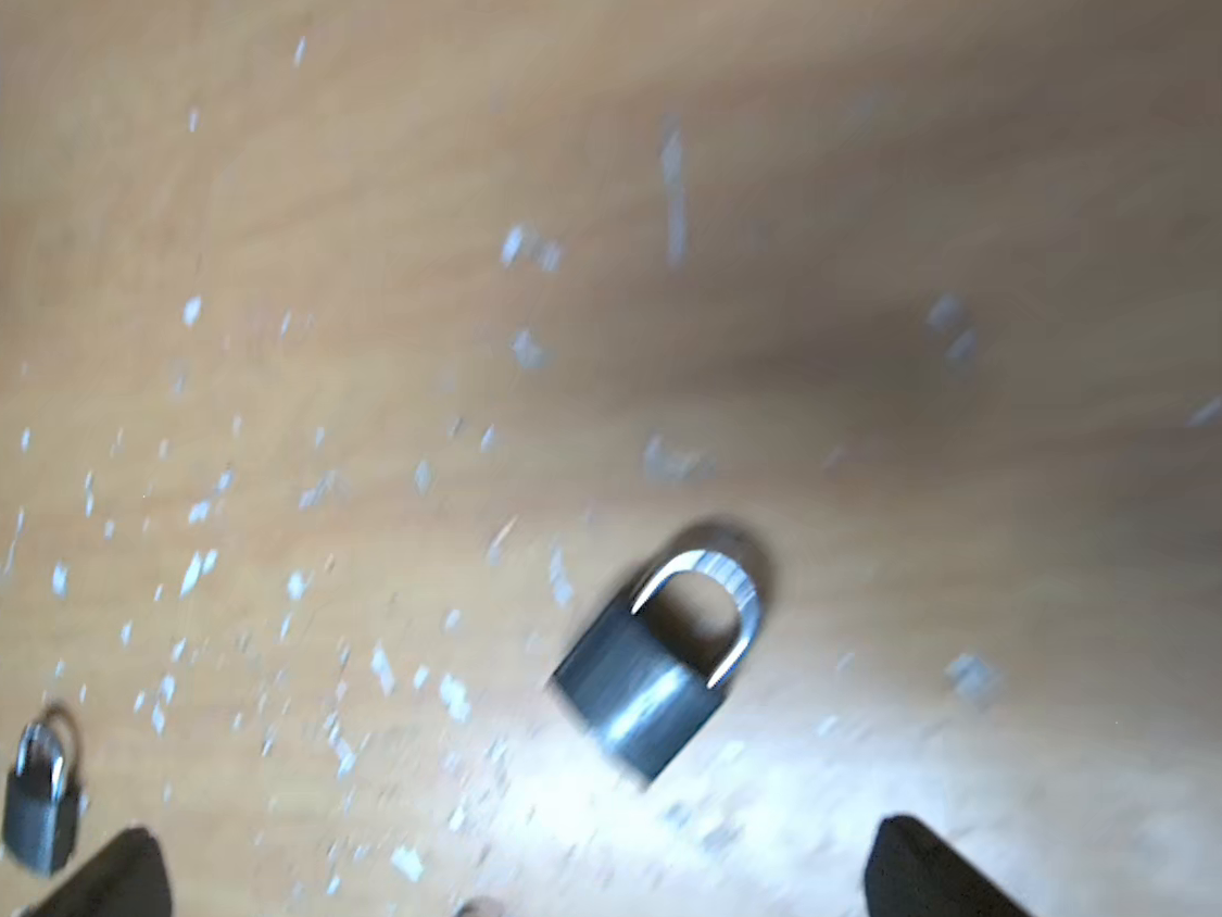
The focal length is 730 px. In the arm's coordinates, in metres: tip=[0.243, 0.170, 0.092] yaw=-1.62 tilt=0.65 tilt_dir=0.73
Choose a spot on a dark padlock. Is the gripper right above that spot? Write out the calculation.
Dark padlock: pixel (631, 686)
Spot straight below the gripper: (665, 683)
Error right in the image ≈ -0.007 m
Error up in the image ≈ -0.002 m
Image right, in the arm's axes = (cos(yaw), sin(yaw)) = (cos(-1.62), sin(-1.62)) = (-0.049, -0.999)
Image up, in the arm's axes = (-sin(yaw), cos(yaw)) = (0.999, -0.049)
Move = error right × image right + error up × image up = -0.007 × (-0.049, -0.999) + (-0.002) × (0.999, -0.049) = (-0.002, 0.007) m
Goal = tip + move = (0.243, 0.170) + (-0.002, 0.007) = (0.241, 0.177) m
Length of the move = √((-0.002)² + 0.007²) = 0.007 m
Lined up (within 0.02 m)? 0.007 < 0.02, so yes
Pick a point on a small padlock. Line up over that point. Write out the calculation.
Small padlock: pixel (45, 790)
Spot straight below the gripper: (665, 683)
Error right in the image ≈ -0.237 m
Error up in the image ≈ -0.075 m
Image right, in the arm's axes = (cos(yaw), sin(yaw)) = (cos(-1.62), sin(-1.62)) = (-0.049, -0.999)
Image up, in the arm's axes = (-sin(yaw), cos(yaw)) = (0.999, -0.049)
Move = error right × image right + error up × image up = -0.237 × (-0.049, -0.999) + (-0.075) × (0.999, -0.049) = (-0.063, 0.240) m
Goal = tip + move = (0.243, 0.170) + (-0.063, 0.240) = (0.180, 0.410) m
Length of the move = √((-0.063)² + 0.240²) = 0.248 m
Lined up already (within 0.02 m)? 0.248 ≥ 0.02, so no
